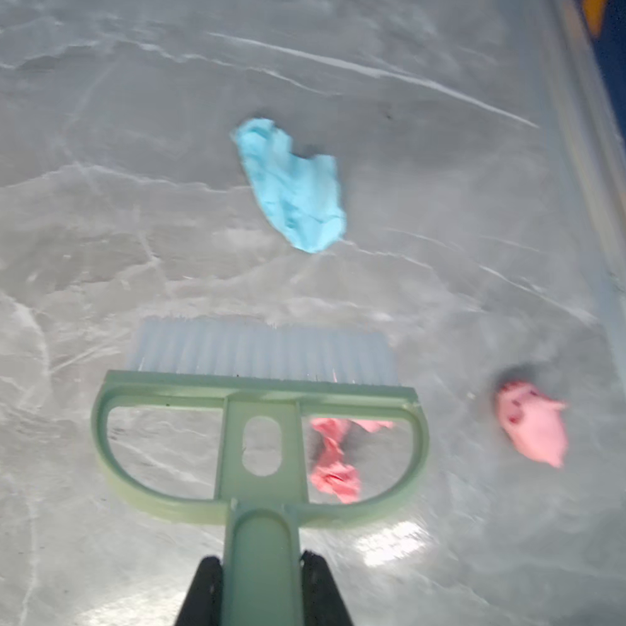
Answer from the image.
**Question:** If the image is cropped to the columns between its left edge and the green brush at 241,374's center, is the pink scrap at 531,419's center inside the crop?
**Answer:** No

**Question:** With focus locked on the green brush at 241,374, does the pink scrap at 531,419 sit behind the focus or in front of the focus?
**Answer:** Behind the focus

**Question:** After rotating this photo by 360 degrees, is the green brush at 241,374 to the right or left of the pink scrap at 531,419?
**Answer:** Left

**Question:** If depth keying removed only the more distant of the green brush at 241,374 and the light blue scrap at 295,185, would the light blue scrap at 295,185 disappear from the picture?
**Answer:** Yes

